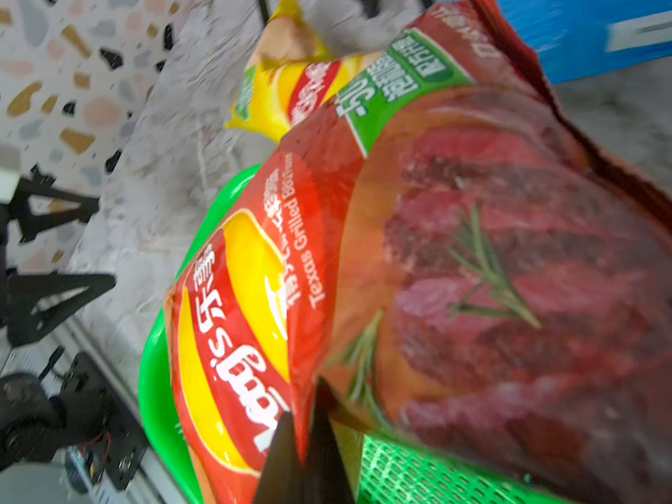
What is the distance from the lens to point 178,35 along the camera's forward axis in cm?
65.7

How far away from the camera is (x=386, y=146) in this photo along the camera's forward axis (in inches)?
4.03

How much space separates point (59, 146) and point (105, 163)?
0.082m

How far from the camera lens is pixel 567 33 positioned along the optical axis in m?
0.271

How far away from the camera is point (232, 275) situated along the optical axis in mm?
105

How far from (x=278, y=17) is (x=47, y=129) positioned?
1.532ft

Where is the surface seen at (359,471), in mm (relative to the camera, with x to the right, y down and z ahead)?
(5, 52, 95)

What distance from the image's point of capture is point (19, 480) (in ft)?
1.758

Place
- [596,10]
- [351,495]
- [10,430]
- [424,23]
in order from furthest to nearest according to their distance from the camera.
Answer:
1. [10,430]
2. [596,10]
3. [424,23]
4. [351,495]

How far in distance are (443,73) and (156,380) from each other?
35.1 centimetres

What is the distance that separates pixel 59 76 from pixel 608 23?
0.720 m

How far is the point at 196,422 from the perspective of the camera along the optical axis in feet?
0.351

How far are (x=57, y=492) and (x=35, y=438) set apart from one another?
190 millimetres

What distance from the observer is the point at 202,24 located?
1.886ft

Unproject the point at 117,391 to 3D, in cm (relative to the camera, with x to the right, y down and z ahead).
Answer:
(-31.2, 18.4, 48.4)

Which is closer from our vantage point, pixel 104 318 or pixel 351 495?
pixel 351 495

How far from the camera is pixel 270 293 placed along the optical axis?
3.85 inches

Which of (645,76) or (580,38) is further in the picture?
(645,76)

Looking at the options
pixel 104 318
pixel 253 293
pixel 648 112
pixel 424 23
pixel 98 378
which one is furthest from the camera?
pixel 104 318

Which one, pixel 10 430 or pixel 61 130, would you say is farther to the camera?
pixel 61 130

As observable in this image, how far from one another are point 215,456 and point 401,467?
25.6 centimetres

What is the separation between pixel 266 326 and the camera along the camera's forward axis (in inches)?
3.80

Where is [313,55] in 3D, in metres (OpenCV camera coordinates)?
(-0.026, -0.201, 0.371)
